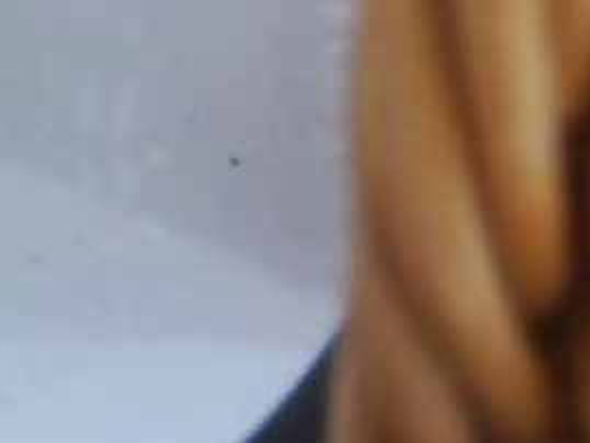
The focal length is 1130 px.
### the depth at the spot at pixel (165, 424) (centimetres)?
It's roughly 19.9 centimetres from the lens.

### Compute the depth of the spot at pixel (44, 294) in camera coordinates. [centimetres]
Its depth is about 18.1 centimetres.

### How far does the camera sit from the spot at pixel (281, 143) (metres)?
Roughly 0.174 metres from the viewpoint.

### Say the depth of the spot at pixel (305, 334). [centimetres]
Looks like 19.5 centimetres.

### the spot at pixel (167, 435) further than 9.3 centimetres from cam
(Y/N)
Y.

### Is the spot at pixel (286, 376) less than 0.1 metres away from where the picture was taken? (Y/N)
N.

